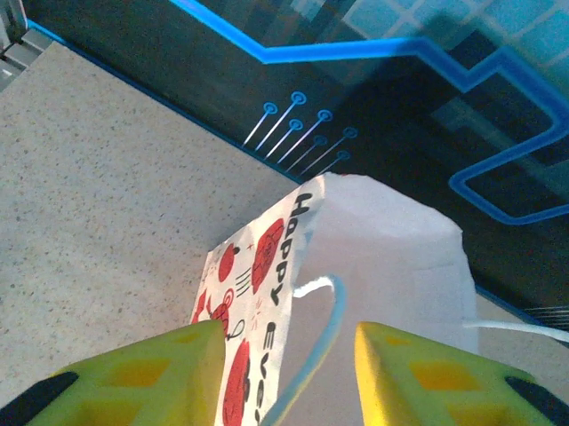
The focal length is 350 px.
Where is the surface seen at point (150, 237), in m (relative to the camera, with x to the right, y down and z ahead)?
(-0.153, 0.029, 0.396)

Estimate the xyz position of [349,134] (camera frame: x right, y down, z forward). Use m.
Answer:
(0.078, -0.093, 0.412)

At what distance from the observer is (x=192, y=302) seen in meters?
0.396

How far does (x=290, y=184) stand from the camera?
1.646 ft

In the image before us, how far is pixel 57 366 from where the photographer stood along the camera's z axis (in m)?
0.325

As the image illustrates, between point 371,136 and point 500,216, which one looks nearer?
point 371,136

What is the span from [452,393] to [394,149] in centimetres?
38.1

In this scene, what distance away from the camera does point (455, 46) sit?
11.21 inches

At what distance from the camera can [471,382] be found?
6.2 centimetres

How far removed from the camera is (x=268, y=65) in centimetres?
36.3

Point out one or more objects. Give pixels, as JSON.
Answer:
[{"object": "printed bag", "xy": [382, 257]}]

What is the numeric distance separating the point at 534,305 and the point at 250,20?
68.5cm

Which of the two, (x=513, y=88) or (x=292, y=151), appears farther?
(x=292, y=151)

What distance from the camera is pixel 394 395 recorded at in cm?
6.2

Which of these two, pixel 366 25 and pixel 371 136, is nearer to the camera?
pixel 366 25

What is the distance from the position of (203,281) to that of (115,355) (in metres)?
0.331

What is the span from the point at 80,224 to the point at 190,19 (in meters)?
0.244

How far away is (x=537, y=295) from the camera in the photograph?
597mm
